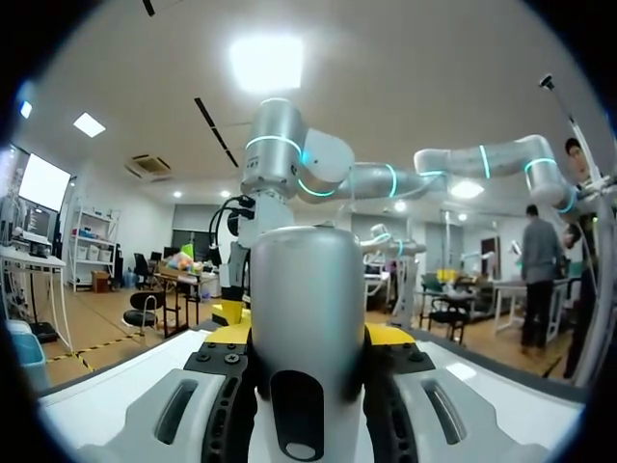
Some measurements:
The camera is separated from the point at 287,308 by 0.07 meters.
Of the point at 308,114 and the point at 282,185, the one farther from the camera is the point at 308,114.
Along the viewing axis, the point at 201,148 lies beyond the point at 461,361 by 2.34 meters.
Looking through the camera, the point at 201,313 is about 2.88 meters away.
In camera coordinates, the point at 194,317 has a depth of 2.47 meters.
